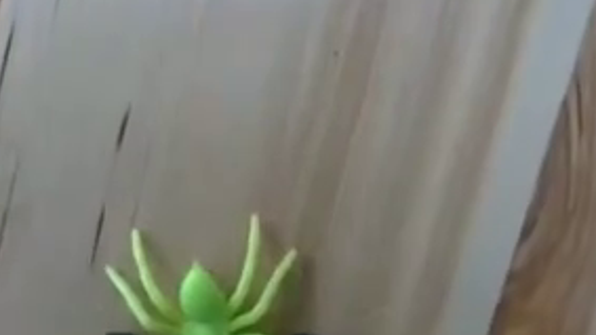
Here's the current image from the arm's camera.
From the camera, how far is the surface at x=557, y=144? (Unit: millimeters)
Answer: 92 mm
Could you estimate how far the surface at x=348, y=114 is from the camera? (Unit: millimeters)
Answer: 88 mm
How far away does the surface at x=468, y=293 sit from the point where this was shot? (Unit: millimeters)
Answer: 91 mm
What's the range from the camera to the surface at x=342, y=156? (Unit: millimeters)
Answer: 88 mm
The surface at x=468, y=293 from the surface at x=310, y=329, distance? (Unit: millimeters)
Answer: 20 mm
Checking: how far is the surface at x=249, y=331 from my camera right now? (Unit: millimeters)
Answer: 88 mm
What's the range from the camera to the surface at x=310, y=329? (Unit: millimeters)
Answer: 89 mm
